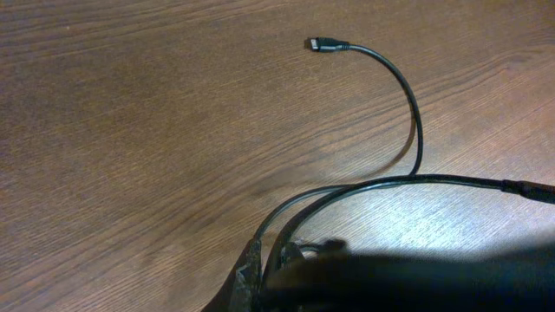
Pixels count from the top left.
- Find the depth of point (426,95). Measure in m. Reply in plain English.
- Depth: 0.345 metres.
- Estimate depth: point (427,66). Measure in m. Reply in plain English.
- Roughly 0.354 metres.
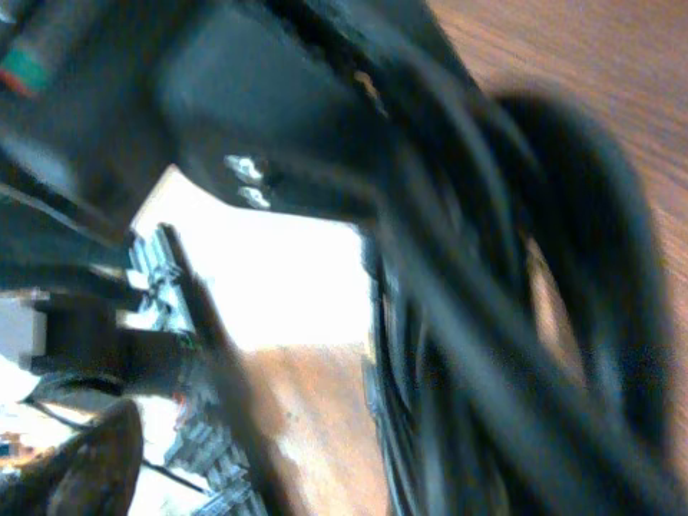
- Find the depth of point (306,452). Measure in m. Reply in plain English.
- Depth: 0.354 metres.
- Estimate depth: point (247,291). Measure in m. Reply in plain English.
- Roughly 0.439 metres.
